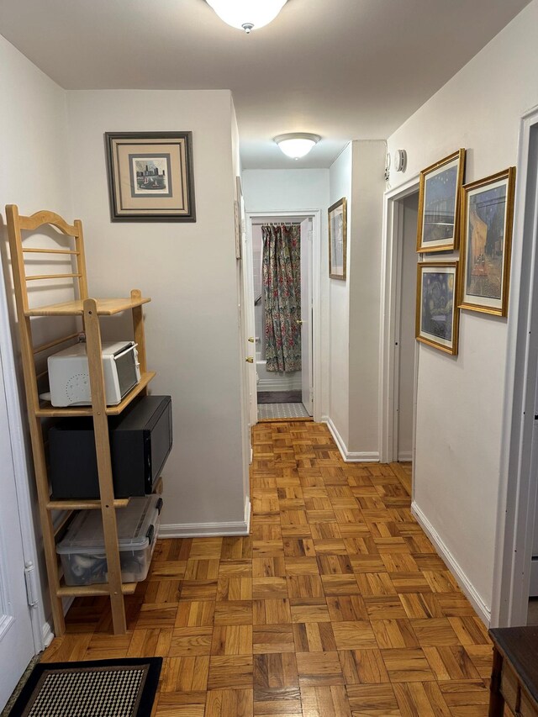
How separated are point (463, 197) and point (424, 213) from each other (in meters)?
0.49

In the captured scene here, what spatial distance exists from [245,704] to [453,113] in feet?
8.40

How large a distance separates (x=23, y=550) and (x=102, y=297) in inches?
48.9

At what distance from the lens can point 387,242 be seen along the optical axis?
355 centimetres

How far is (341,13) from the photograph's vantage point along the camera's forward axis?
5.61 ft

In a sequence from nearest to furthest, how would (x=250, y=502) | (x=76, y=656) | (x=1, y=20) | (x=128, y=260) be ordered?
(x=1, y=20), (x=76, y=656), (x=128, y=260), (x=250, y=502)

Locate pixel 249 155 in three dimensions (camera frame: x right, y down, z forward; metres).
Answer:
(-0.15, -1.56, 3.93)

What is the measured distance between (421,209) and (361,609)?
2.02 meters

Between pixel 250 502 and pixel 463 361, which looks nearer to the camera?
pixel 463 361

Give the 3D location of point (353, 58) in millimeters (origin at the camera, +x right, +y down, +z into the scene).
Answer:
(345, -1227, 2088)

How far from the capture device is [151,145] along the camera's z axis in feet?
8.24

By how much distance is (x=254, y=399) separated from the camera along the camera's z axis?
4680 mm

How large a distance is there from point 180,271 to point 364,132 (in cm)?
162

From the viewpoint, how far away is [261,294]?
20.6ft

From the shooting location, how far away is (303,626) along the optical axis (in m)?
2.15

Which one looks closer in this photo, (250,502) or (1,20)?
(1,20)

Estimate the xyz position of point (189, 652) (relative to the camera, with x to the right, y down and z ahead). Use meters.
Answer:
(-0.31, 1.16, 2.02)

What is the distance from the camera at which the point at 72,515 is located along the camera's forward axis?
94.3 inches

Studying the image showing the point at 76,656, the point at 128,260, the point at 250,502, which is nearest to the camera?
the point at 76,656

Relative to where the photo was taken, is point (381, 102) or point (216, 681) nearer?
point (216, 681)

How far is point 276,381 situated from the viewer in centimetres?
631

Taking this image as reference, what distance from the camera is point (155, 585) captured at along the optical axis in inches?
96.6

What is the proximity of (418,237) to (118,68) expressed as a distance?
67.2 inches
